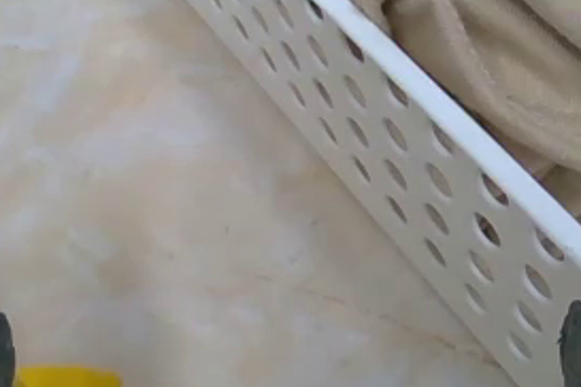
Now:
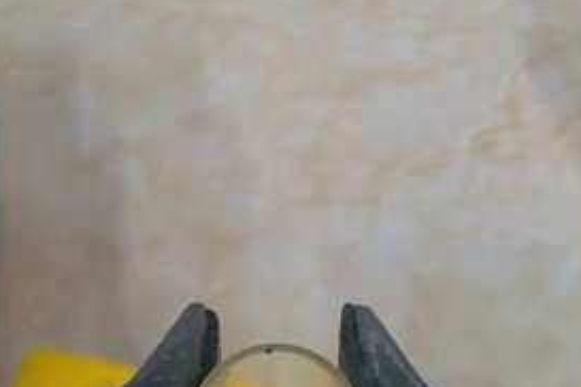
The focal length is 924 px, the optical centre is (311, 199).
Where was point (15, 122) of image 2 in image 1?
out of view
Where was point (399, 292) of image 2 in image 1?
out of view
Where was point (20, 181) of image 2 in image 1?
out of view
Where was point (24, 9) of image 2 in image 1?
out of view
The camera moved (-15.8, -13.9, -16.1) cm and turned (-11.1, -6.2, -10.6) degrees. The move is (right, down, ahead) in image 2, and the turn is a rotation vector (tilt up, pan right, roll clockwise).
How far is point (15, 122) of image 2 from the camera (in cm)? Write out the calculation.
In image 1: out of view, so can't triangulate
Depth ~ 48.6 cm
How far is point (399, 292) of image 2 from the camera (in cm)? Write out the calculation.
In image 1: out of view, so can't triangulate
Depth ~ 44.0 cm
